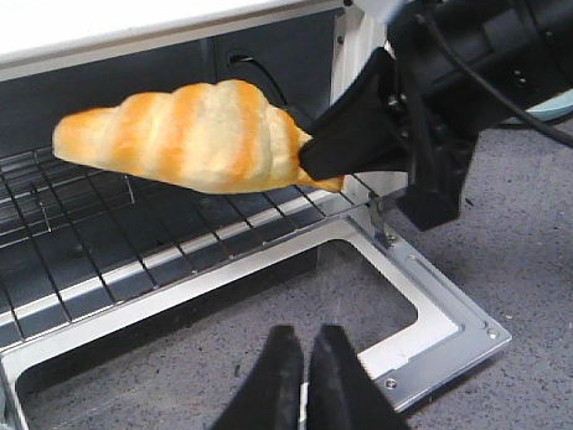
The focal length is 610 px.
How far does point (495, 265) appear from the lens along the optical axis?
450 millimetres

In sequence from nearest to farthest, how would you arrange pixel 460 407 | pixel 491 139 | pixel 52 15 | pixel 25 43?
pixel 25 43 → pixel 52 15 → pixel 460 407 → pixel 491 139

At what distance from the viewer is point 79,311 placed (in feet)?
1.22

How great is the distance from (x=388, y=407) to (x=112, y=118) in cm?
24.9

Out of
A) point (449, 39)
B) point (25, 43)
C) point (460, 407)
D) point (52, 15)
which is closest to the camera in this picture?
point (449, 39)

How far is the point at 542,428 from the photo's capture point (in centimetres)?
34.5

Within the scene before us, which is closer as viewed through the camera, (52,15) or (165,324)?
(52,15)

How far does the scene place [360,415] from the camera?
0.08 meters

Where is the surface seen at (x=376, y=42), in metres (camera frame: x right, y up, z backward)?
(0.056, 0.108, -0.379)

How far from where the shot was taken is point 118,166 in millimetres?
301

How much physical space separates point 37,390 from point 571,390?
0.32 metres

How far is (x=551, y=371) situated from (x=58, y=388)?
29.7 cm

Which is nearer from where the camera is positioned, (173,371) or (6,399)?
(6,399)

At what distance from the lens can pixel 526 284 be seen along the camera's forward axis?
43.5 centimetres

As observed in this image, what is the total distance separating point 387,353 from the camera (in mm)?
346

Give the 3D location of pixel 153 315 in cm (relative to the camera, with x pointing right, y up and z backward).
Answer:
(-8.1, -6.1, -37.7)

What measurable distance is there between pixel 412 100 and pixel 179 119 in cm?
11.3

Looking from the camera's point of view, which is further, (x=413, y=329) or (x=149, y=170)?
(x=413, y=329)

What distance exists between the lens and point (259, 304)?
0.42 meters

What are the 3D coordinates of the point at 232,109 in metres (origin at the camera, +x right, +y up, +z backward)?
(-0.026, 0.052, -0.300)

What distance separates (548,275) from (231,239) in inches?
9.07

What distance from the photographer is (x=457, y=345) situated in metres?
0.35

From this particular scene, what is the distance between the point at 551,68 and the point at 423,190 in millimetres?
68
